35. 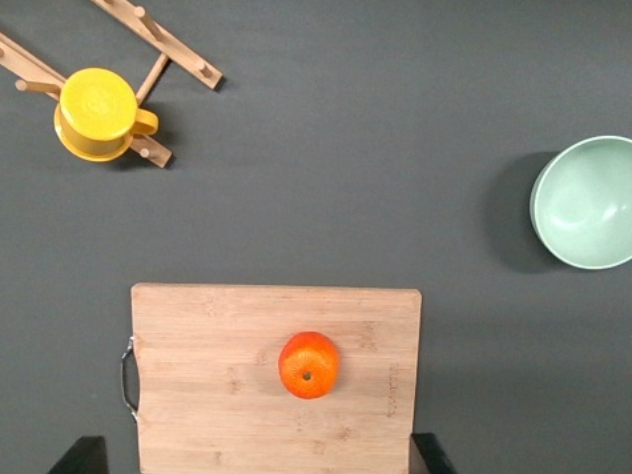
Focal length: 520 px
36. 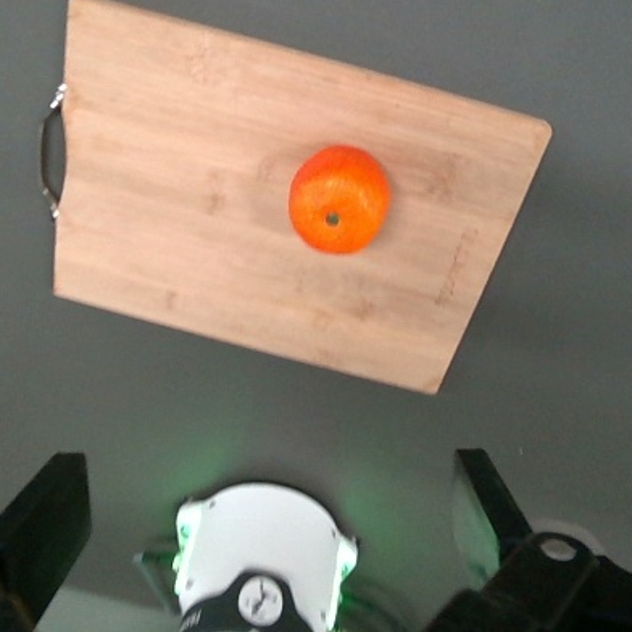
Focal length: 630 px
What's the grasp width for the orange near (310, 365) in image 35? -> ~65 mm
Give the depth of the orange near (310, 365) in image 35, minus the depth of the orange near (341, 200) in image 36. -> 150 mm
